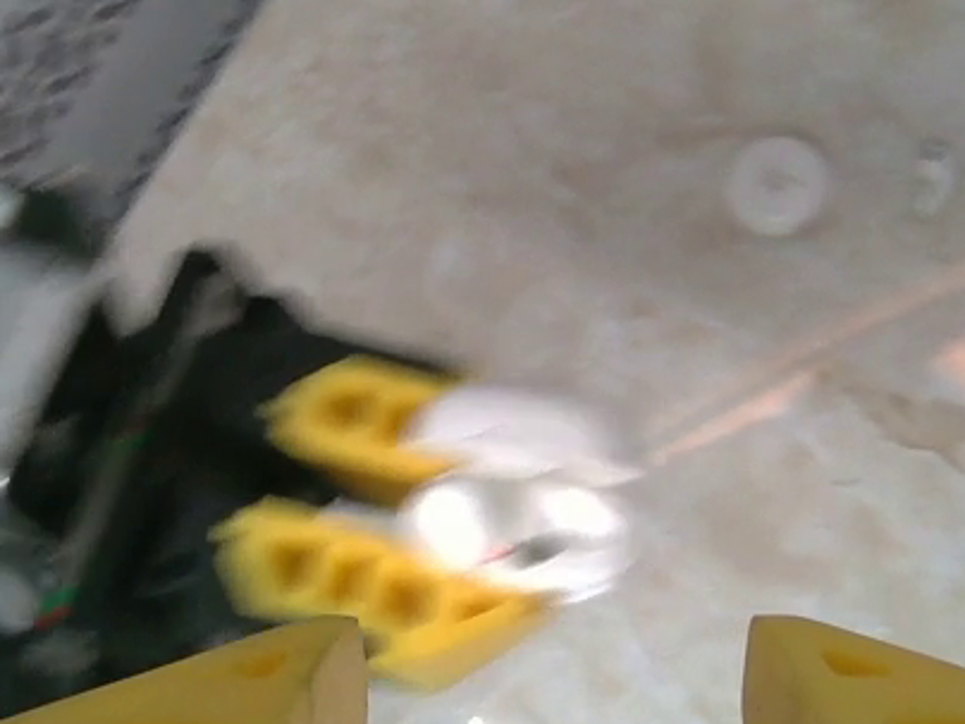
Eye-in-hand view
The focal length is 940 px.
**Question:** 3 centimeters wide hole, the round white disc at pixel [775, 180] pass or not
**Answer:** no

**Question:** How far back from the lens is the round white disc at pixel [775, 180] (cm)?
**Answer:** about 44.8 centimeters

